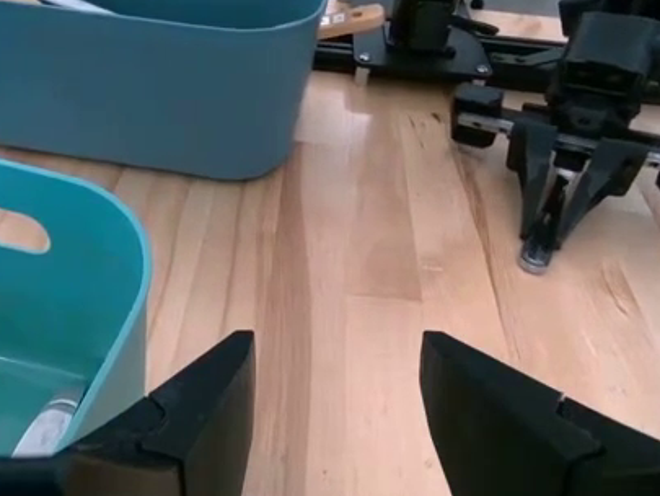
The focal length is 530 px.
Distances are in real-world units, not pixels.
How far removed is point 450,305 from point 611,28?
0.198 meters

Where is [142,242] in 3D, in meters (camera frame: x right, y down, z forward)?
(-0.059, -0.002, 0.161)

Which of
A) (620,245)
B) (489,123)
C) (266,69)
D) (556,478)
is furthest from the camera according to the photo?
(489,123)

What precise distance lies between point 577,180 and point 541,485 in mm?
348

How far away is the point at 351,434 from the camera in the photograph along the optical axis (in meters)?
0.251

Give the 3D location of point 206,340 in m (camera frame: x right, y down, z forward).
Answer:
(-0.067, 0.050, 0.279)

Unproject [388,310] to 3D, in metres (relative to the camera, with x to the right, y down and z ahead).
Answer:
(0.033, 0.037, 0.309)

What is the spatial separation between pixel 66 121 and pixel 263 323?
191 millimetres

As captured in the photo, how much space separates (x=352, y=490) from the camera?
0.233m

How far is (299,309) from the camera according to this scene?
0.987 ft

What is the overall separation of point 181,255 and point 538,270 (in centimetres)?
22.6

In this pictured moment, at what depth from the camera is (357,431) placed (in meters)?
0.253

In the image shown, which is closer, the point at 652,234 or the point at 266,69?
the point at 266,69

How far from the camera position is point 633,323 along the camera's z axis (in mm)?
326

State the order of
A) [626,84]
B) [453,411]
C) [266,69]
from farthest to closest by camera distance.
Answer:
[626,84] > [266,69] > [453,411]

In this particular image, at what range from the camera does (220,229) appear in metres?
0.338

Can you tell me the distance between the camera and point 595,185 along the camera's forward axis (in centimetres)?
36.2

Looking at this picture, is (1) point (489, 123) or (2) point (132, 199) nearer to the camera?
(2) point (132, 199)

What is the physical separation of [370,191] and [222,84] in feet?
0.432

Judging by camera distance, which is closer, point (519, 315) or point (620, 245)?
point (519, 315)

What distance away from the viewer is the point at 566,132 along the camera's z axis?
38.1 centimetres

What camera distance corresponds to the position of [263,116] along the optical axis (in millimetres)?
331

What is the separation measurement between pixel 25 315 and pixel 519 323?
26.4cm
